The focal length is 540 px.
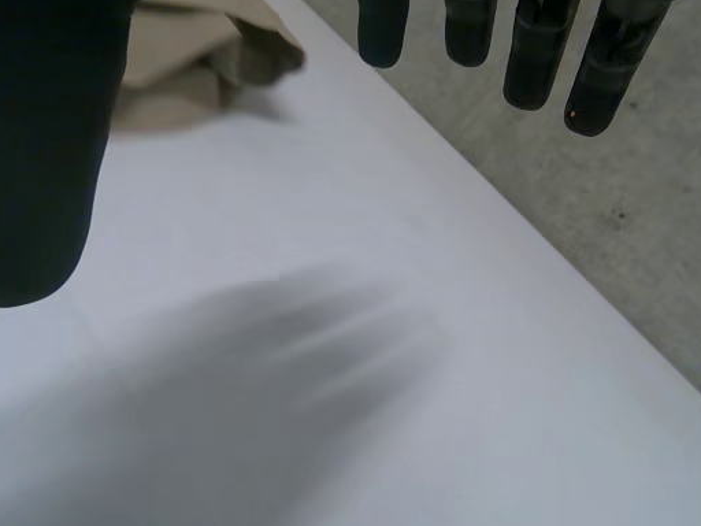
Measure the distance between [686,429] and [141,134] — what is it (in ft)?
1.819

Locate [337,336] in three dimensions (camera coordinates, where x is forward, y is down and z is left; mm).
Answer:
(381, 51, 9)

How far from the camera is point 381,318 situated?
413mm

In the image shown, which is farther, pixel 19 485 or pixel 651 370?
pixel 651 370

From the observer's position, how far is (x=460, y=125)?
67.4cm

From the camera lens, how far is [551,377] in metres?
0.460

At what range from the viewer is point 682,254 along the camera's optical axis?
55.8cm

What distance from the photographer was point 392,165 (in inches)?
22.48

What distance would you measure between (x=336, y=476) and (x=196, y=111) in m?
0.320

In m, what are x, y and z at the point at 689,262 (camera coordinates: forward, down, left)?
(0.556, -0.001, -0.357)

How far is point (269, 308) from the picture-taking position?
1.208ft

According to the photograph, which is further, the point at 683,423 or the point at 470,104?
the point at 470,104

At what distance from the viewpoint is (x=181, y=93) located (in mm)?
466

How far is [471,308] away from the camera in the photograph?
18.67 inches

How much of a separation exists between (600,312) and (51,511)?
0.530 meters

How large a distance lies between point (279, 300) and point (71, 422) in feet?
0.499

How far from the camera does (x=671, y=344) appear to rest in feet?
1.897

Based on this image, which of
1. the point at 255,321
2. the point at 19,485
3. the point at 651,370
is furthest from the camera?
the point at 651,370

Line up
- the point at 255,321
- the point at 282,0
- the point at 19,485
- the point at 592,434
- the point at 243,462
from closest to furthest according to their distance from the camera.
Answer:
the point at 19,485 < the point at 243,462 < the point at 255,321 < the point at 592,434 < the point at 282,0

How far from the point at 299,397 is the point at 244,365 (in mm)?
39

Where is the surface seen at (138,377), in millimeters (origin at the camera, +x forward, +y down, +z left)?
(295, 62, 114)

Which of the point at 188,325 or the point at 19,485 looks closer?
the point at 19,485

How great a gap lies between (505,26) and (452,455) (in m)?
0.495
